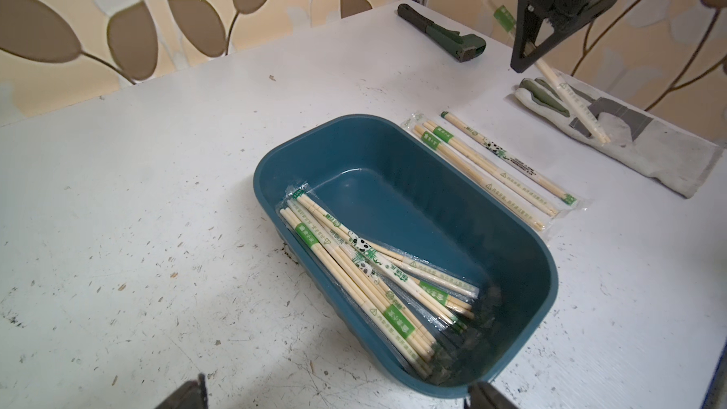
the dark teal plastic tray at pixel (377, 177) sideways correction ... right: 5 cm
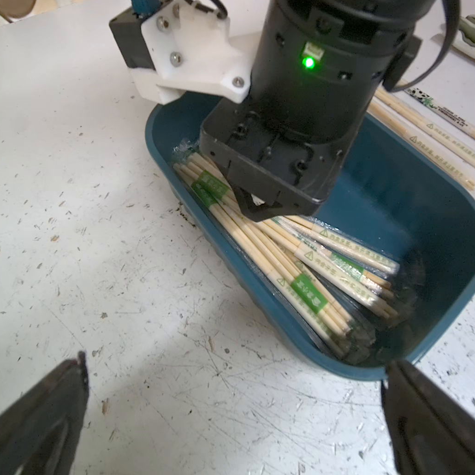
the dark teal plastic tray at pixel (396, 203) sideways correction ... right: 14 cm
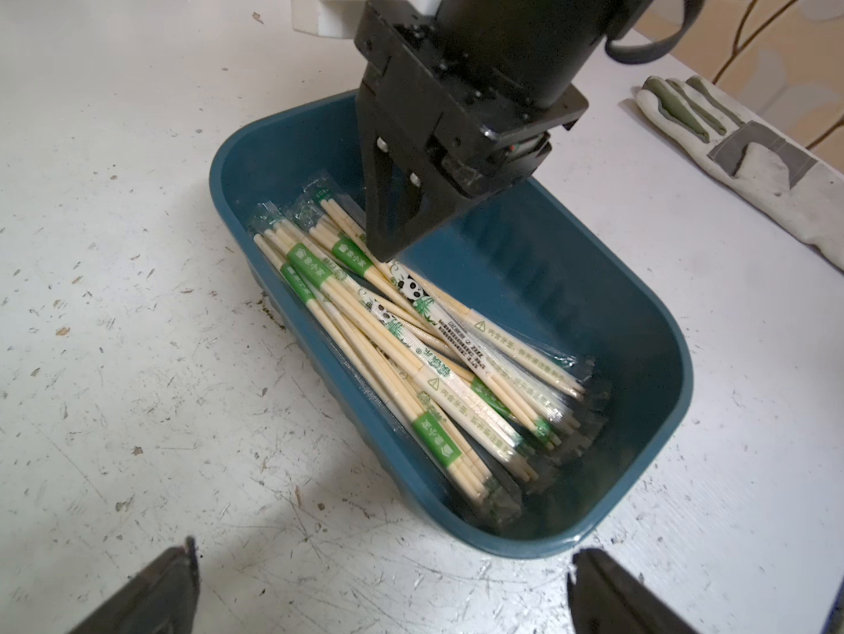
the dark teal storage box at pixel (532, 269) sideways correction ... right: 10 cm
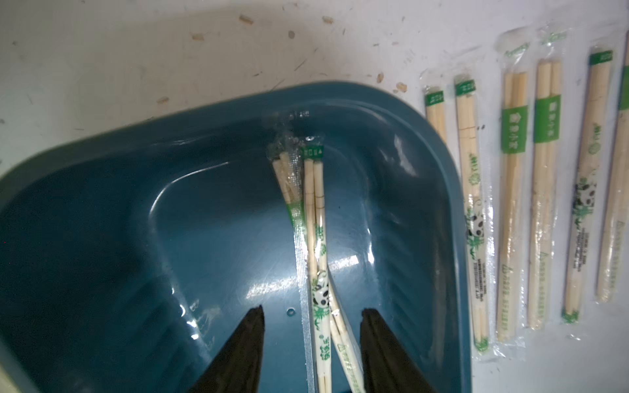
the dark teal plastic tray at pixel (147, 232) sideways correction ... left: 9 cm
